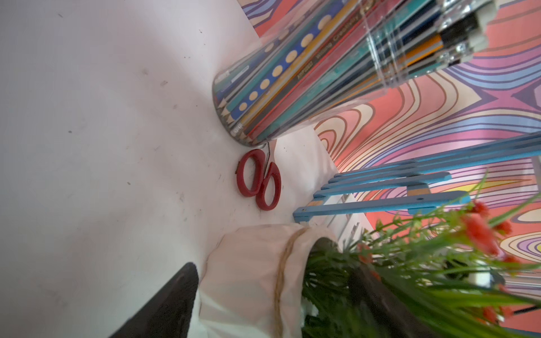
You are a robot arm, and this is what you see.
Q: Does the point at 114,55 or the point at 217,68 sit farther from the camera?
A: The point at 217,68.
Q: Estimate the distance between the camera and the point at 286,195. Round it. Say it as you would aloud.
A: Twenty-five centimetres.
Q: I want to know how far the point at 122,216 is from the camera. Round it. Say it as you would aloud.
A: Eleven centimetres.
